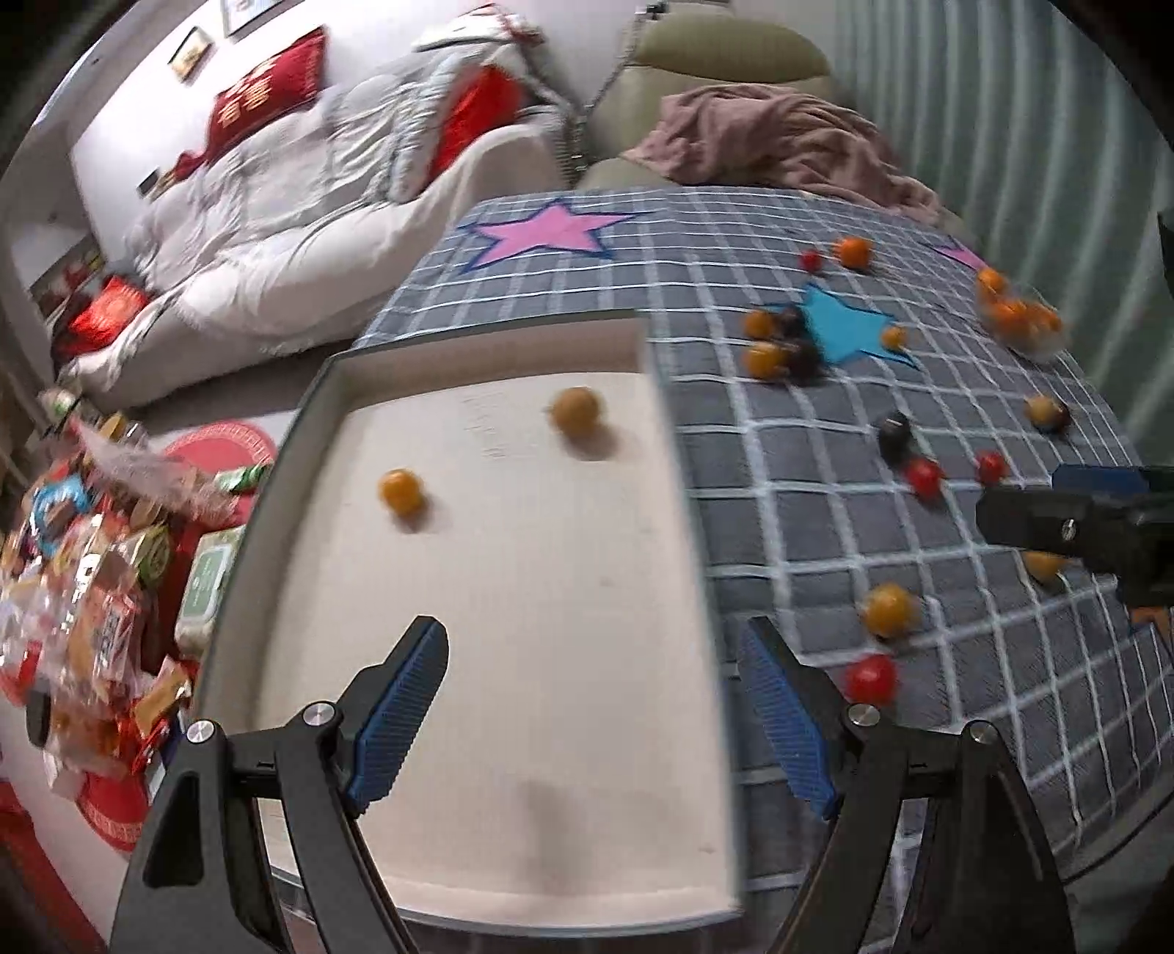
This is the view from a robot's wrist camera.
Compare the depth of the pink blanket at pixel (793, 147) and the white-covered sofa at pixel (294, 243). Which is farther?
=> white-covered sofa
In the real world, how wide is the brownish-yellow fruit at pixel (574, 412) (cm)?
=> 2.7
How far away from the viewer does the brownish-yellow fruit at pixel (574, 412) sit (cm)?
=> 21.7
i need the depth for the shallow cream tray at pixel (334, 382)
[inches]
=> 10.1
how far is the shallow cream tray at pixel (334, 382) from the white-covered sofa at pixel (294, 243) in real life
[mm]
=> 1155
